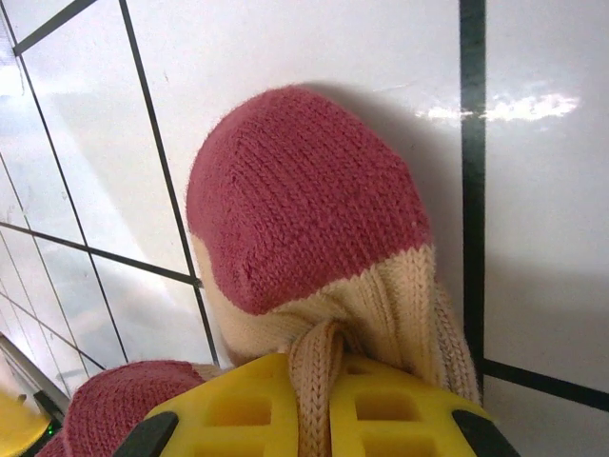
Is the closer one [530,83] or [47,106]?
[530,83]

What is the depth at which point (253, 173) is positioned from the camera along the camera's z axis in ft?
0.238

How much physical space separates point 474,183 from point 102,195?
159 mm

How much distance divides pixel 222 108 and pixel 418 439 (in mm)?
88

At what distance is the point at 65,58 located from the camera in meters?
0.147

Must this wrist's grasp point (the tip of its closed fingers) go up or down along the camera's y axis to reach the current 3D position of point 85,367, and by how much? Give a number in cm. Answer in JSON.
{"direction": "down", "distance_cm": 7.6}

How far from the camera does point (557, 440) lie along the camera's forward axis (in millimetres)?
74

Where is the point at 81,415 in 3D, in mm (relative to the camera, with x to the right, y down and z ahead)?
(-59, 48, 98)

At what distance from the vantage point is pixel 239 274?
0.073 m

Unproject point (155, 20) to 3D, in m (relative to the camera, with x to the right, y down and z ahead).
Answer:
(-0.042, -0.060, 0.106)

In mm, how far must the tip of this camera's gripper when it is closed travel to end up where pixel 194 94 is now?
82

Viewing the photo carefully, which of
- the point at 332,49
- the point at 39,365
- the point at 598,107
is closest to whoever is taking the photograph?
the point at 598,107

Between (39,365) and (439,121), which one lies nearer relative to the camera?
(439,121)

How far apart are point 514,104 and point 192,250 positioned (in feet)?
0.359

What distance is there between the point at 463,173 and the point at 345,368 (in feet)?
0.150

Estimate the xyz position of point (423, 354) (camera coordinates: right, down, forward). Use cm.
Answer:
(2.3, 2.3, 7.2)

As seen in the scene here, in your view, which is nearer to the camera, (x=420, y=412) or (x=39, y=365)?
(x=420, y=412)

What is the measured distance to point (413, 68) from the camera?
0.067m

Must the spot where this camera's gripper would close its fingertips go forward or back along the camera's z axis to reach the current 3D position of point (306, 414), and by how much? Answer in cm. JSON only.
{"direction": "back", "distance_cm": 3.0}

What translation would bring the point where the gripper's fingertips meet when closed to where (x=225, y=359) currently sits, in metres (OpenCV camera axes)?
(-0.033, 0.016, 0.056)

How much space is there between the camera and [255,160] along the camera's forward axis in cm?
7.3

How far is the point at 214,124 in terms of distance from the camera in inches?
4.14

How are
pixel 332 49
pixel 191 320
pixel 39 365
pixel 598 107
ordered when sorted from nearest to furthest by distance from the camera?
pixel 598 107 < pixel 332 49 < pixel 191 320 < pixel 39 365

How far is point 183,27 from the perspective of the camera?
10.0 cm

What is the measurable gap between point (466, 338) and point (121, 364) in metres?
0.228

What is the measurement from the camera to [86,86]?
14.4cm

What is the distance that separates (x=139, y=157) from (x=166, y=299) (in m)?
0.063
